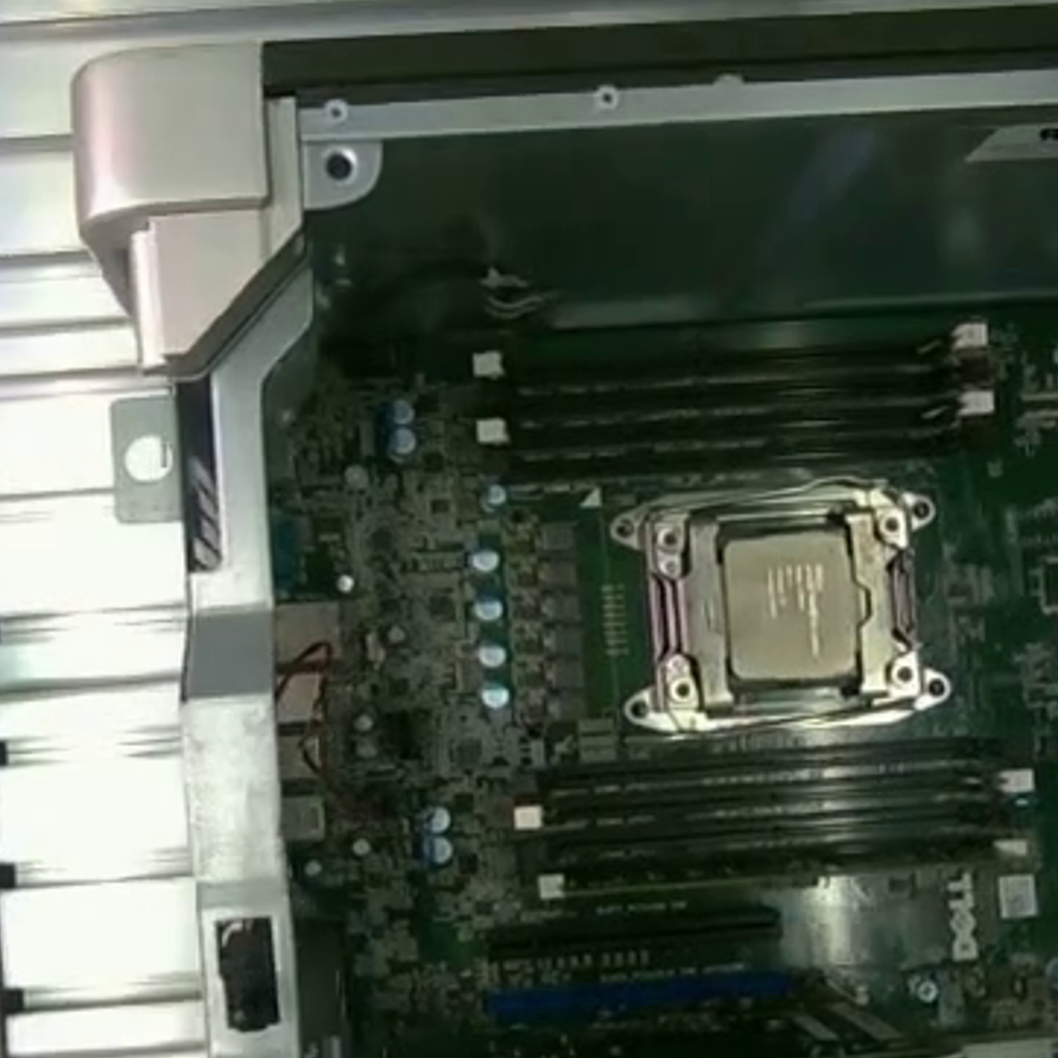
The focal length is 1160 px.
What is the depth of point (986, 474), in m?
0.363
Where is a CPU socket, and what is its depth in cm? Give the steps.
Position in the image: (781, 591)
Edges: (651, 618), (913, 597)
Size in the image = sqrt((913 - 651)**2 + (618 - 597)**2) = 263 px
Real size ~ 8.2 cm
Depth = focal length * real size / size in the image = 1160 * 8.2 / 263 = 36.2 cm
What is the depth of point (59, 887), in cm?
37.1
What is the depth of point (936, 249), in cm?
31.4
